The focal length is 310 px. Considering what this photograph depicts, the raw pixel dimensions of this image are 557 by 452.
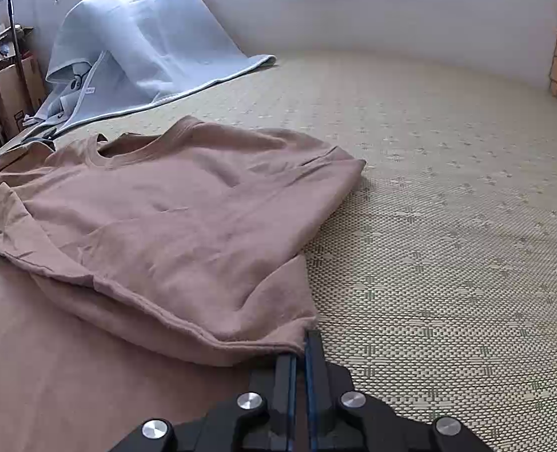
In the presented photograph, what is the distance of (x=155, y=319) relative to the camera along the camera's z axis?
0.138 metres

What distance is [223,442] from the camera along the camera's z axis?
0.187ft

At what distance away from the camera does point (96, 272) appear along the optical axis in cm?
18.1

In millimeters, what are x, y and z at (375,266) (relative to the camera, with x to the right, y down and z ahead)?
(57, 24, 176)

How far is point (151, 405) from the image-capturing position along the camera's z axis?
121 mm

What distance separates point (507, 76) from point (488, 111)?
665 mm

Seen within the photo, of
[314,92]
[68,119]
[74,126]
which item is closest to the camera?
[314,92]

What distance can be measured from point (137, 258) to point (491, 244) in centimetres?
24.0

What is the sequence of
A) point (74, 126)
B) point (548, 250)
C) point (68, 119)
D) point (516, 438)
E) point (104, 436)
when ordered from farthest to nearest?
point (68, 119), point (74, 126), point (548, 250), point (104, 436), point (516, 438)

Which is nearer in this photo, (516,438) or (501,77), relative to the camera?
(516,438)

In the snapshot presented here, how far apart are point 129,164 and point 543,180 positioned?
0.460 meters

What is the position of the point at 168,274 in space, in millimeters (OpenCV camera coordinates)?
(-62, 26, 164)

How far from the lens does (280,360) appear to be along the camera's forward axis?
99 millimetres

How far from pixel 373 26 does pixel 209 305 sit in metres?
1.032

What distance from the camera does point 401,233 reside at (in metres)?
0.196

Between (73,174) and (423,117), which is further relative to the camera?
(423,117)

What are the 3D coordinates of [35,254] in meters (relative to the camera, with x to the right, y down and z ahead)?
(-0.196, 0.016, 0.189)

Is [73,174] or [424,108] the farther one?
[424,108]

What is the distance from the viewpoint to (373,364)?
0.422ft

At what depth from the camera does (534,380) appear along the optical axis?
0.332 ft

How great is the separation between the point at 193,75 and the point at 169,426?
71.7 centimetres

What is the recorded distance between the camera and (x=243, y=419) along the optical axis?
0.217 ft

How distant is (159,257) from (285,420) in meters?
0.135
